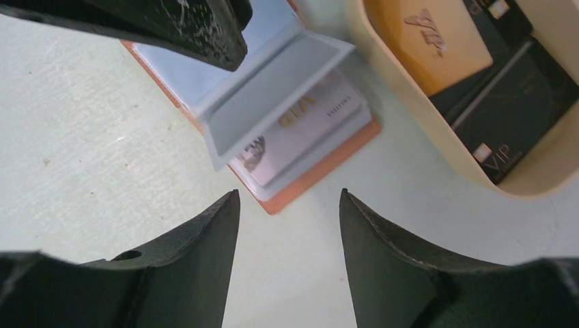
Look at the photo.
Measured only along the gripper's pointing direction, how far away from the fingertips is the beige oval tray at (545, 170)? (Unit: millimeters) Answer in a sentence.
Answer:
Projected onto the approach axis, the distance from the fingertips to the beige oval tray at (545, 170) comes to 37mm.
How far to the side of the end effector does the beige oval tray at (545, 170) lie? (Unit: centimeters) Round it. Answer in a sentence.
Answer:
The TCP must translate sideways to align with the beige oval tray at (545, 170), by 17cm right.
